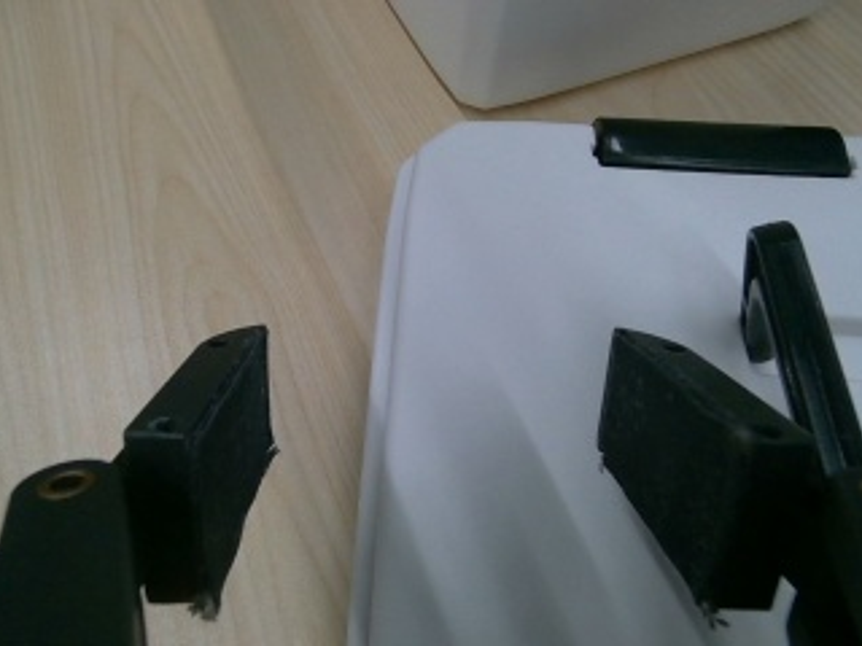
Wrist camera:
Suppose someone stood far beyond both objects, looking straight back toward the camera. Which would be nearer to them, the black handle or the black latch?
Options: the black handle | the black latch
the black latch

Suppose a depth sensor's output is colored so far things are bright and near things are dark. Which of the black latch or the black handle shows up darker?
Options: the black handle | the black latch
the black handle

